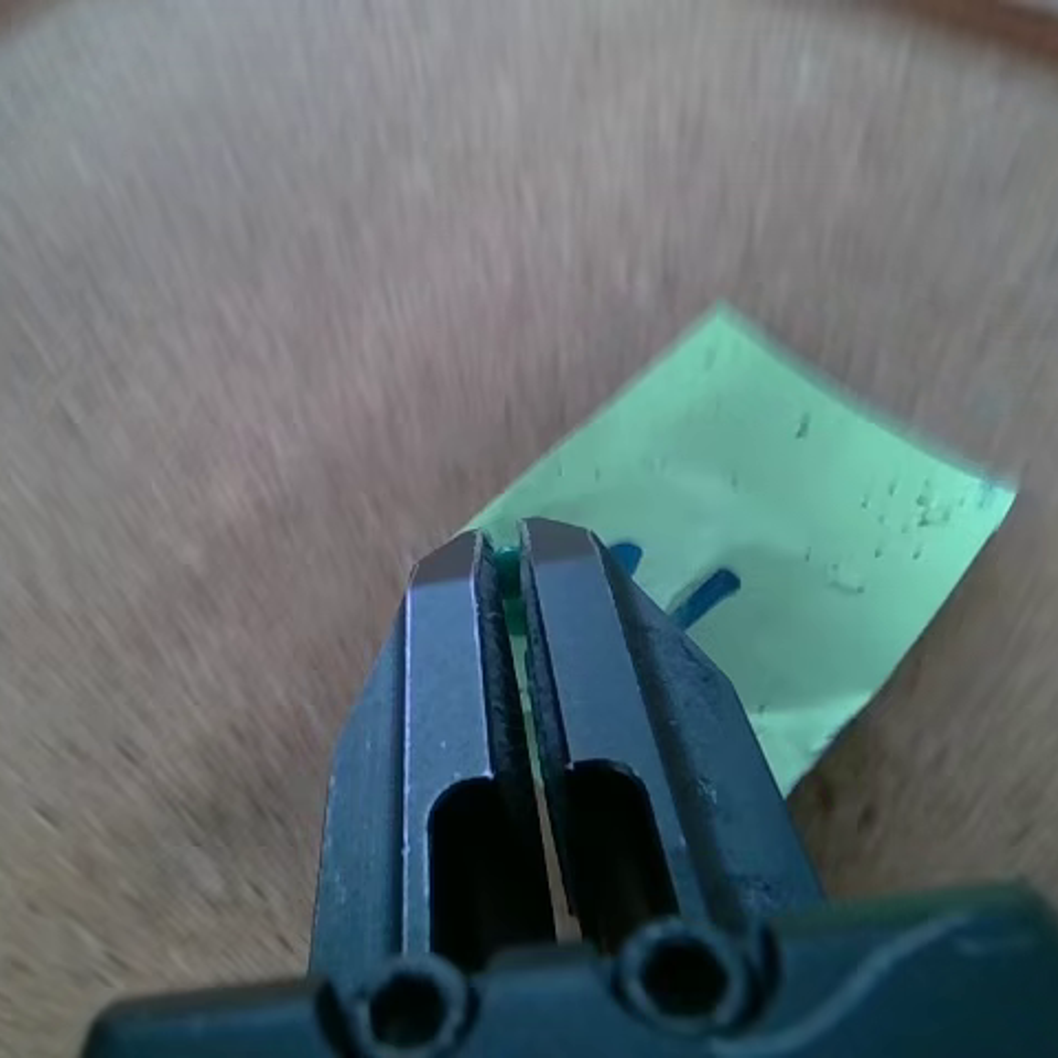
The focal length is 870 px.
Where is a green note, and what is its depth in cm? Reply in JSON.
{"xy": [730, 461], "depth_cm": 12.4}
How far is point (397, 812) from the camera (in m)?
0.064
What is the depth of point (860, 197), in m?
0.159
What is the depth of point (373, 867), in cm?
6.1
